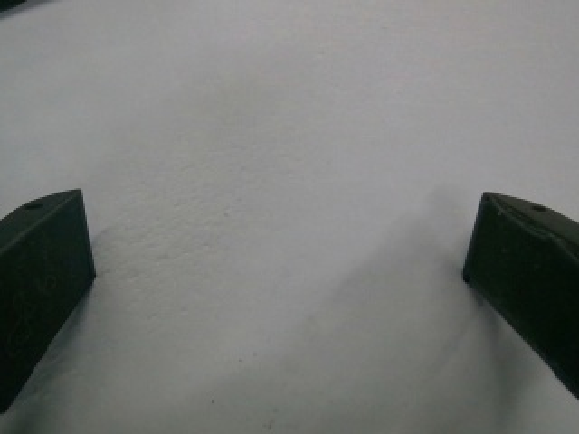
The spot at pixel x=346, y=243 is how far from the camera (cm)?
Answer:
10.3 cm
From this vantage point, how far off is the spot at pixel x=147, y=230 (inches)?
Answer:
3.9 in
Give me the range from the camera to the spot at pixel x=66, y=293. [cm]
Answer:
7.3 cm
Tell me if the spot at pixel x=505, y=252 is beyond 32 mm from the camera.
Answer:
yes
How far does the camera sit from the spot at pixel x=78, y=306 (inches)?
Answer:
3.5 in
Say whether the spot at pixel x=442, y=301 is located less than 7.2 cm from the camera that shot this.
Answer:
no
